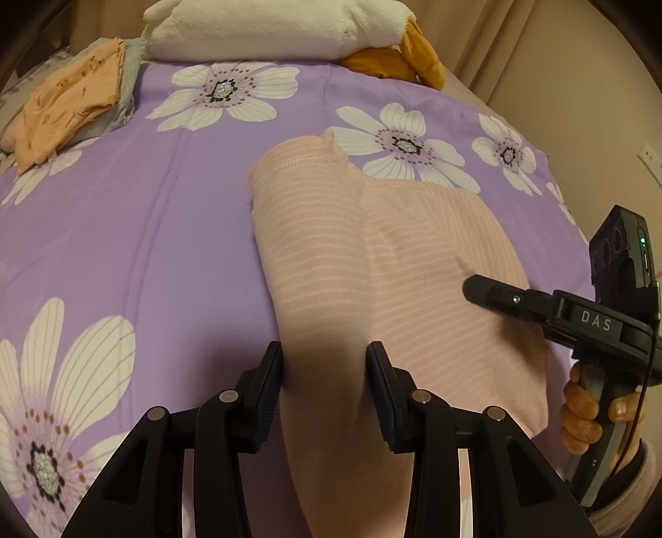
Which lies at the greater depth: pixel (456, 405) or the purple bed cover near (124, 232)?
The purple bed cover near (124, 232) is the farther one.
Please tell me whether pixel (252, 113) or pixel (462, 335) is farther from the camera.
Pixel (252, 113) is the more distant one.
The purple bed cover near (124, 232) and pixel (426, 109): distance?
I'd say 48.9 cm.
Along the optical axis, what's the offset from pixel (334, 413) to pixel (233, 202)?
I'd say 9.0 cm.
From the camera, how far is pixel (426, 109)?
The camera is 36.3 cm from pixel (426, 109).
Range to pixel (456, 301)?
15.1 cm.
